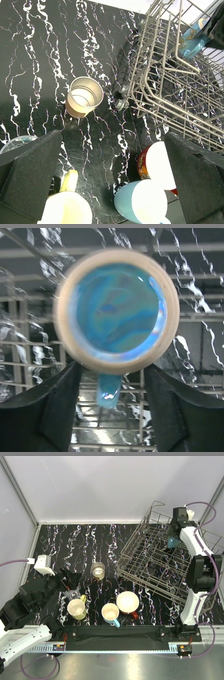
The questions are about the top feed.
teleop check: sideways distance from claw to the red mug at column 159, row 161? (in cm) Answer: right 10.4 centimetres
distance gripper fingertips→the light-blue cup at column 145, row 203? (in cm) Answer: 28.0 centimetres
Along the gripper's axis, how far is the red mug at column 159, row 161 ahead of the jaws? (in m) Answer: 0.109 metres
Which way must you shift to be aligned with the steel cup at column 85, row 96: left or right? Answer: left
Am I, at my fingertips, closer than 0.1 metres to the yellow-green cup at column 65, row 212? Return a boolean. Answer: false
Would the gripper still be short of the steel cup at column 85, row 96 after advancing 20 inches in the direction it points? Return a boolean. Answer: false
